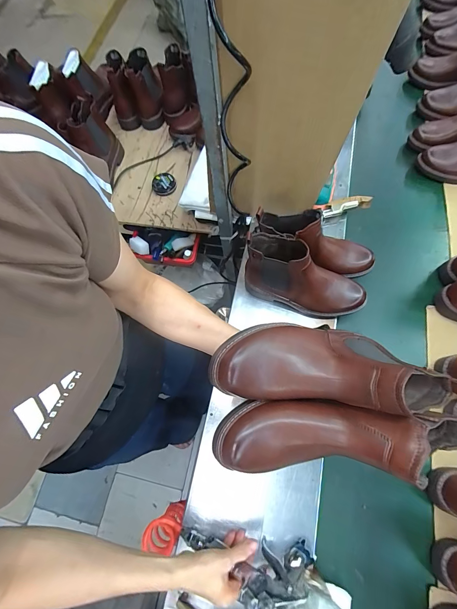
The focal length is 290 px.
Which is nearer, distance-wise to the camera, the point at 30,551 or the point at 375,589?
the point at 30,551

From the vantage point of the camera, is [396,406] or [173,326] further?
[173,326]

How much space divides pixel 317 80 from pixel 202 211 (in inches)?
16.18

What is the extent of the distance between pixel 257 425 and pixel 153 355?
0.20 metres

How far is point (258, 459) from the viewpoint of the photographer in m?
0.35

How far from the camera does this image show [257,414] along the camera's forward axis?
14.42 inches

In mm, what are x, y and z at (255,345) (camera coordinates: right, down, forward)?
(35, 52, 369)

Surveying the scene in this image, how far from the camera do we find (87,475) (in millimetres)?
1263

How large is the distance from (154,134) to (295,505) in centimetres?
113.2

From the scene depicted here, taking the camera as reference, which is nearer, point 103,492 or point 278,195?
point 278,195

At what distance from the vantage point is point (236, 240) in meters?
0.94

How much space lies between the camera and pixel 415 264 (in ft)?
2.30

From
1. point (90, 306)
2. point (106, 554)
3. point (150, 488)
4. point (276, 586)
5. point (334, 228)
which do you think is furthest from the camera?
point (150, 488)

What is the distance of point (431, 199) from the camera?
31.03 inches

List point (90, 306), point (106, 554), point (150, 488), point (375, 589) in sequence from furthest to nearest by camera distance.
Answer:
point (150, 488) > point (375, 589) > point (106, 554) > point (90, 306)

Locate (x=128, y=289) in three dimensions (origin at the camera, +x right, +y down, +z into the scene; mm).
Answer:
(-126, -19, 364)

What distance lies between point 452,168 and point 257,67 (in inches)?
26.02

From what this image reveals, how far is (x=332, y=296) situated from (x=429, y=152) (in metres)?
0.53

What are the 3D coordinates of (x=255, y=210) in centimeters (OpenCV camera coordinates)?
(6.4, -22.5, 69.2)

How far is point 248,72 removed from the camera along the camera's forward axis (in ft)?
1.26

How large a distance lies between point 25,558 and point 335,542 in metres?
0.48

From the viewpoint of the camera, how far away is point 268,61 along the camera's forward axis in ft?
1.26

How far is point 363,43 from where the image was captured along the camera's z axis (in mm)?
370
